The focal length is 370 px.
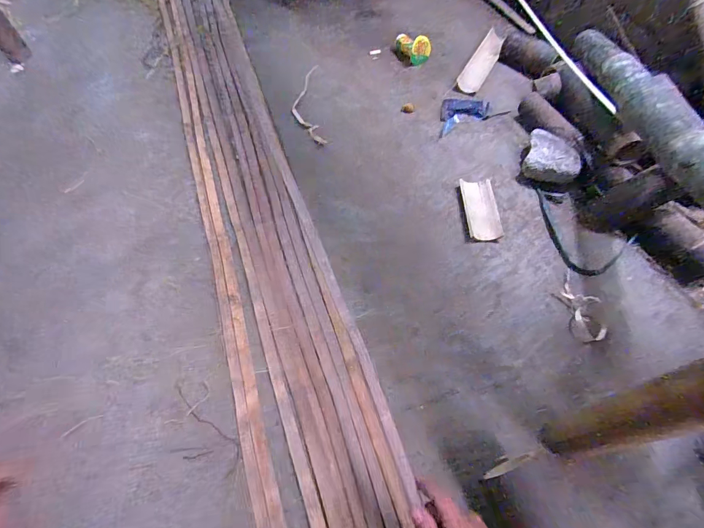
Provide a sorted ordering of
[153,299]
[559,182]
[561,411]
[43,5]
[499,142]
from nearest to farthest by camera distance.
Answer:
1. [561,411]
2. [153,299]
3. [559,182]
4. [499,142]
5. [43,5]

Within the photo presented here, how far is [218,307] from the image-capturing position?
70.3 cm

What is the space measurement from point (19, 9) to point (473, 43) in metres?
1.497

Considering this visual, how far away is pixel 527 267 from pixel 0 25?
5.129 ft

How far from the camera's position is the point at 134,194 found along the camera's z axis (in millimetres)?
854

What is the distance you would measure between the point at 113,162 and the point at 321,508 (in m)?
0.895

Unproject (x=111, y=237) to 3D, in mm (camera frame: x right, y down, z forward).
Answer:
(-513, -57, 787)

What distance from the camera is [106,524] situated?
1.761 feet

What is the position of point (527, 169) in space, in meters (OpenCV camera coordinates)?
(0.390, -0.211, 0.822)

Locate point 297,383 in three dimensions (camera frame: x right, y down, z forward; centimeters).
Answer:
(-9.2, 20.3, 62.8)

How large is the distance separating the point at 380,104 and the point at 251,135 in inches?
13.93

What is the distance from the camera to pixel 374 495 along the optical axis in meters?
0.543

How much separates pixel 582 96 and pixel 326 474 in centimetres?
94.5

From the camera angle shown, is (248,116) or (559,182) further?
(248,116)

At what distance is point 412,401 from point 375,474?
0.403 feet

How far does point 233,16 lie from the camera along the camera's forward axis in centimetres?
120.7

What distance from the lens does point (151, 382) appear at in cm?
62.1

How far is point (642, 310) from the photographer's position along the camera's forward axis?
27.56 inches

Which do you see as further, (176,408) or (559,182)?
(559,182)

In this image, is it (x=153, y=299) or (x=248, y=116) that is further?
(x=248, y=116)

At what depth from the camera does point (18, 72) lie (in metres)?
1.104

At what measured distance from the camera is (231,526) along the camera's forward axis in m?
0.528

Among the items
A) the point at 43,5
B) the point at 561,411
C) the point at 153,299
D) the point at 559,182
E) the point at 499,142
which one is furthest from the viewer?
the point at 43,5
